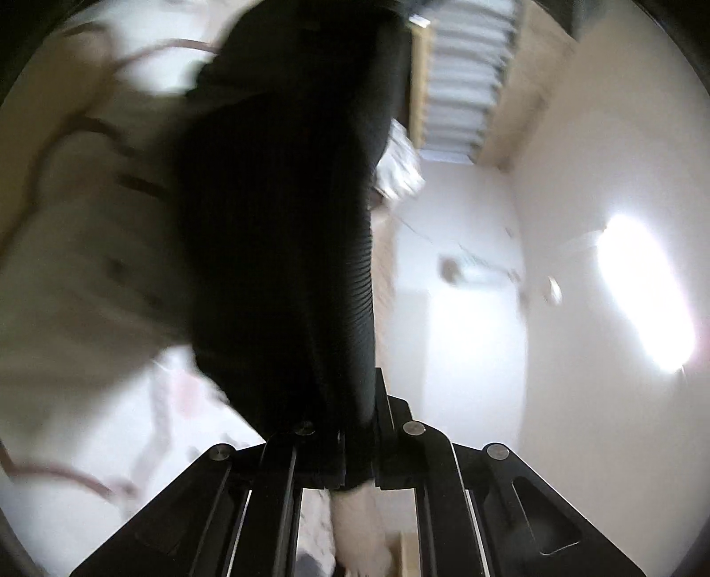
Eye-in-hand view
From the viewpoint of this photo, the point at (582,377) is 763 mm away.
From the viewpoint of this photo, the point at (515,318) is 1290 mm away.
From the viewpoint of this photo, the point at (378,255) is 1239 mm away.
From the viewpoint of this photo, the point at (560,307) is 970 mm away.
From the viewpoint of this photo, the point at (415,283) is 1383 mm away.
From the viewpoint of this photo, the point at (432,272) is 1386 mm away.
